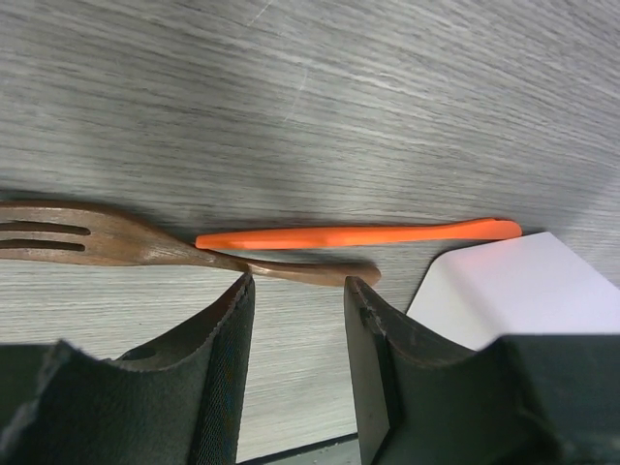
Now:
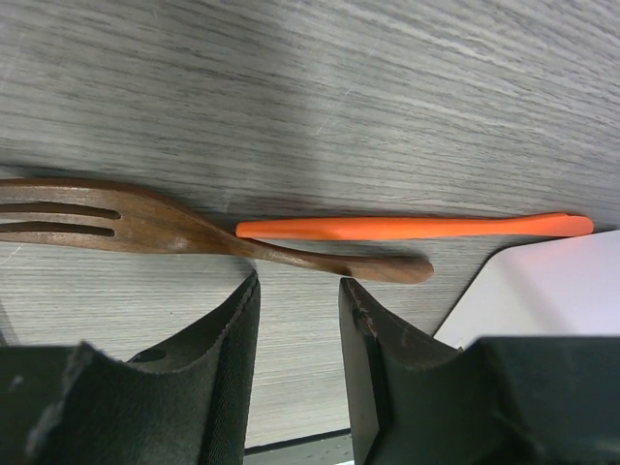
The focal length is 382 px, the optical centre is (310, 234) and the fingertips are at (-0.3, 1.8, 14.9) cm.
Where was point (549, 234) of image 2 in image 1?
[482, 238]
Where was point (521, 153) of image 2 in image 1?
[444, 167]
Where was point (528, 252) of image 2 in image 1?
[466, 255]
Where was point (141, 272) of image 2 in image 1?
[110, 284]
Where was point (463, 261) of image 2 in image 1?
[409, 265]
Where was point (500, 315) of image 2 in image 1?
[449, 316]
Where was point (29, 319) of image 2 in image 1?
[4, 334]
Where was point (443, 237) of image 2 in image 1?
[386, 244]
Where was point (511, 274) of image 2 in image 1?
[455, 277]
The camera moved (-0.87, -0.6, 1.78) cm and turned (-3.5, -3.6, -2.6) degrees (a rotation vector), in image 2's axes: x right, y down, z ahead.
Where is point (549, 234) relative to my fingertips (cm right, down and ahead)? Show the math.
Match in image 1: (482, 238)
Lens distortion: small
Corrected for the turn = (482, 238) rotated by (3.5, 3.6, 2.6) degrees = (512, 223)
Parallax in x = 512 - 549 = -37 px
Pixels from centre = 512 - 310 = 202 px
Depth = (focal length × move right - pixels from centre × move ahead) / parallax = (382 × (-0.87) - 202 × 1.78) / (-37) = (-332.34 - 359.56) / (-37) = -691.9 / (-37) = 18.7 cm
Right of the camera ≈ 11.9 cm
Down from the camera ≈ 0.0 cm
Offset = (right, down, depth) - fingertips = (11.9, 0.0, 18.7) - (-0.3, 1.8, 14.9) = (12.2, -1.8, 3.8) cm
Would closing now pinch that exact spot? no
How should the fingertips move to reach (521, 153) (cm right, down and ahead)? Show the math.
Match in image 1: (444, 167)
Lens distortion: small
Corrected for the turn = (444, 167) rotated by (3.5, 3.6, 2.6) degrees = (477, 148)
Parallax in x = 477 - 521 = -44 px
Pixels from centre = 477 - 310 = 167 px
Depth = (focal length × move right - pixels from centre × move ahead) / parallax = (382 × (-0.87) - 167 × 1.78) / (-44) = (-332.34 - 297.26) / (-44) = -629.6 / (-44) = 14.3 cm
Right of the camera = (x - centre x) × depth / focal length = (521 - 310) × 14.3 / 382 = 7.9 cm
Down from the camera = (y - centre y) × depth / focal length = (153 - 234) × 14.3 / 382 = -3.0 cm
Offset = (right, down, depth) - fingertips = (7.9, -3.0, 14.3) - (-0.3, 1.8, 14.9) = (8.2, -4.8, -0.6) cm
Would closing now pinch that exact spot? no
